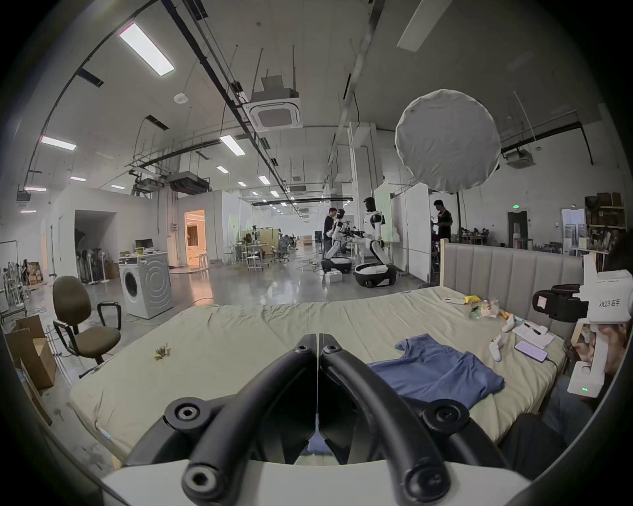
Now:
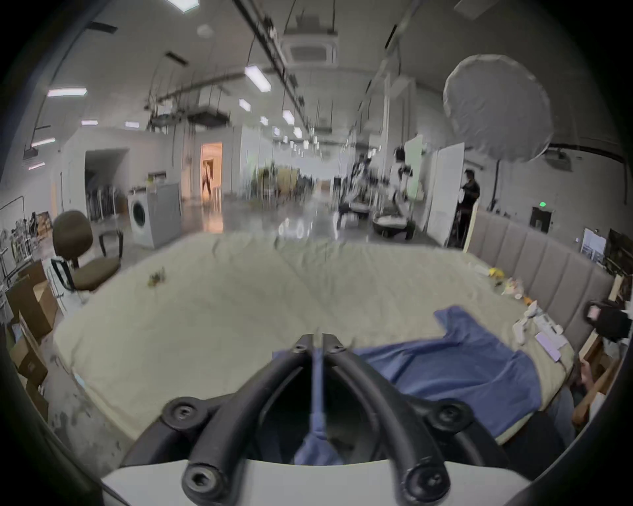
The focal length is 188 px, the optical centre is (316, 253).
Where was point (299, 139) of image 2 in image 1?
[276, 199]
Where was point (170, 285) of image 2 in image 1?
[175, 358]
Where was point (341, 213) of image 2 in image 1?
[325, 270]
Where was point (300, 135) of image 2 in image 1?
[277, 195]
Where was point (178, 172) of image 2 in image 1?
[164, 238]
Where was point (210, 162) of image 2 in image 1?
[193, 228]
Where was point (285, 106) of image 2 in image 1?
[260, 168]
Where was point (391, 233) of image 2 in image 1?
[375, 282]
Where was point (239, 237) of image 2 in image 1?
[230, 310]
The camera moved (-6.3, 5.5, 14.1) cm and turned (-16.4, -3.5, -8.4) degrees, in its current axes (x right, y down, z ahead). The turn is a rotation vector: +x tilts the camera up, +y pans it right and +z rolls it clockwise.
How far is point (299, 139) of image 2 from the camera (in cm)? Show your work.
In image 1: (276, 199)
Lens distortion: too large to triangulate
Estimated depth ≈ 672.4 cm
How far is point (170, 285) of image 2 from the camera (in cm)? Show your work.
In image 1: (175, 358)
Lens distortion: too large to triangulate
Estimated depth ≈ 51.8 cm
